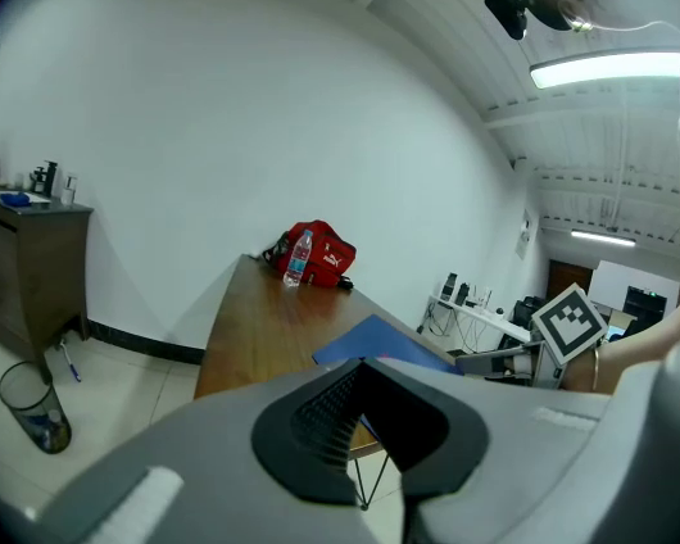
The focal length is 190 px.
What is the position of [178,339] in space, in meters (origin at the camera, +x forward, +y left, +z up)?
(0.912, 0.923, -0.385)

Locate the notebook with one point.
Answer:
(370,341)

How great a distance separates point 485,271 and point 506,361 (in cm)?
240.2

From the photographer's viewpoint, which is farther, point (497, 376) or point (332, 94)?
point (332, 94)

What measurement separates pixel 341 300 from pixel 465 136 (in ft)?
6.233

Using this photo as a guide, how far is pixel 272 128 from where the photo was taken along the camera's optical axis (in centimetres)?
84.8

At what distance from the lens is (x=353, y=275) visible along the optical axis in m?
1.262

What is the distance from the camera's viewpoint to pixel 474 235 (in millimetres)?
1723

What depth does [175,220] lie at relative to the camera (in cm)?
78.7

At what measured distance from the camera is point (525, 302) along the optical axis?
2.369m

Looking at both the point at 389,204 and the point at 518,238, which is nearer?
the point at 389,204

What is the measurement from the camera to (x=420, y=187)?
1.304 m

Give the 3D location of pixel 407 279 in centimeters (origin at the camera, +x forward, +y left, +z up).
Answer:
(146.9, -53.0, -5.7)

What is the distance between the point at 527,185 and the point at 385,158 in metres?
2.286

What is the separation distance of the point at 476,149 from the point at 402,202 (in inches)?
46.97

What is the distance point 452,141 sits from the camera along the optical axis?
1.325 meters

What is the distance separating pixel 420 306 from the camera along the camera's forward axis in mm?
1613

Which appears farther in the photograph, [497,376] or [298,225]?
[298,225]
